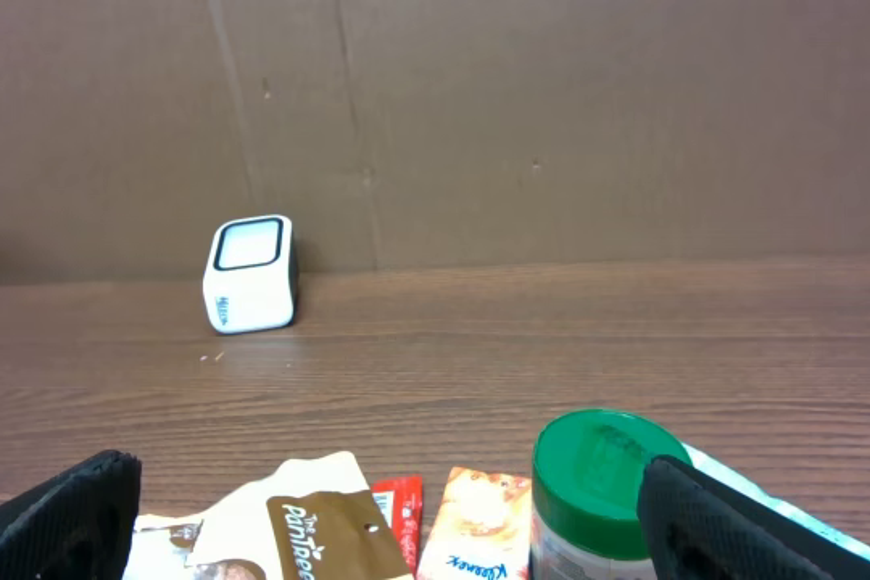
Sideways adjustment for the red packet near 398,492? (in cm) Tell me briefly. Answer: From here, 0.3cm right.
What left/right and up/down correction puts the Pantree pouch near 297,529 dead ahead of the jaws? (in cm) Answer in a sentence. Answer: Go 5.2cm left and 16.7cm down.
Per the end effector's camera, does it need to go up or down to point at the red packet near 398,492? Tell me briefly. Answer: Looks like down.
Guess how far the Pantree pouch near 297,529 is from the lens. (in cm) Tell me briefly. Answer: Estimated at 28.4cm.
